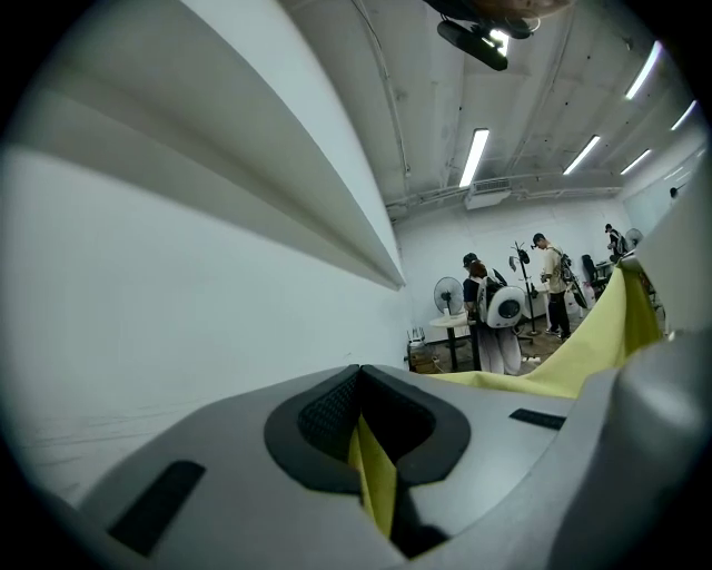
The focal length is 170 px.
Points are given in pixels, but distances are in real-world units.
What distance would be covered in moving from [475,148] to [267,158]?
8.221ft

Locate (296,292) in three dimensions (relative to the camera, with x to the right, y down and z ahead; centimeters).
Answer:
(-14.5, 2.3, 39.7)

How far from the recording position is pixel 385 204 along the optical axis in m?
3.014

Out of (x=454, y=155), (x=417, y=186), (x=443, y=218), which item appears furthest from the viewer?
(x=443, y=218)

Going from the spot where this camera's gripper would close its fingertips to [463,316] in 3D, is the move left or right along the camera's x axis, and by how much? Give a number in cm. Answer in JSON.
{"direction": "right", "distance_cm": 137.4}

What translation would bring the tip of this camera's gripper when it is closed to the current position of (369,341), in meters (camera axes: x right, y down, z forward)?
(0.067, 0.252, 0.740)

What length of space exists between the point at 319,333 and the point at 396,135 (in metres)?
2.256

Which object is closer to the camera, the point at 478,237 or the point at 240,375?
the point at 240,375

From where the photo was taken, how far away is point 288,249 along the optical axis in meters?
0.397

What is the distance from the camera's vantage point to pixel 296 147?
10.63 inches

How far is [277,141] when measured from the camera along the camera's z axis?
246 millimetres

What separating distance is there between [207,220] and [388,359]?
1277mm

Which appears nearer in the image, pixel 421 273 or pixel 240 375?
pixel 240 375

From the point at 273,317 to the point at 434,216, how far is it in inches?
159.83

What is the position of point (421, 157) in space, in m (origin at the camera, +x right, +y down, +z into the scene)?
(1.021, -1.965, 2.163)

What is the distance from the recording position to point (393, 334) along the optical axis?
1.545 meters

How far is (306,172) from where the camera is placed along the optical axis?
1.124 ft

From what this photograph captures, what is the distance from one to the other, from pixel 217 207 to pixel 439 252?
3836mm

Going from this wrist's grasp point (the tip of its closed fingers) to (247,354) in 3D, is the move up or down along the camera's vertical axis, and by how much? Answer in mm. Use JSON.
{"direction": "down", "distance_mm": 64}

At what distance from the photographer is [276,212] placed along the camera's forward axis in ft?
1.217

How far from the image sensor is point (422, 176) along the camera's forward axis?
8.483 ft

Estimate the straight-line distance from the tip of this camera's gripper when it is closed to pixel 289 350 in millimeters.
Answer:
280

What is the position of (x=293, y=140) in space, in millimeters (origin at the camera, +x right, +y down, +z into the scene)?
(-120, -273, 253)

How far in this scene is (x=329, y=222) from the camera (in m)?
0.598

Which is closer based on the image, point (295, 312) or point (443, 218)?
point (295, 312)

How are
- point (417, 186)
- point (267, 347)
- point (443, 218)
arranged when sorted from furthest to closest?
1. point (443, 218)
2. point (417, 186)
3. point (267, 347)

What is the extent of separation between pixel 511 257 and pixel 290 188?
11.475ft
